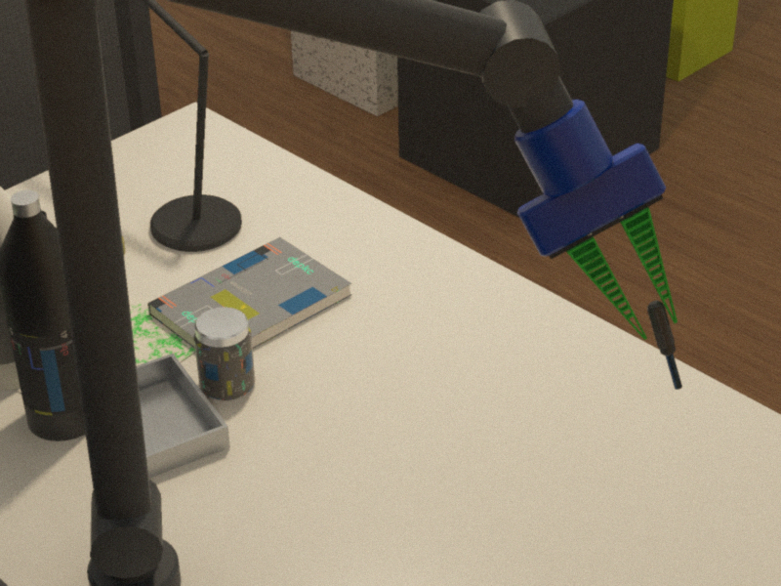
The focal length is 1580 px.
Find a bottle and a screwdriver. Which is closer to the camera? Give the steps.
Bottle: pixel (39, 322), depth ≈ 174.6 cm
Screwdriver: pixel (664, 338), depth ≈ 155.3 cm
Depths: 155.3 < 174.6
Closer to the camera: screwdriver
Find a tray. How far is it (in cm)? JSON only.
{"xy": [177, 417], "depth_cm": 187.6}
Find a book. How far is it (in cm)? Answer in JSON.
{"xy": [256, 289], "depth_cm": 205.4}
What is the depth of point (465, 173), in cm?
337.2
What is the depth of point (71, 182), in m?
1.336
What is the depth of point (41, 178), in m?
2.323
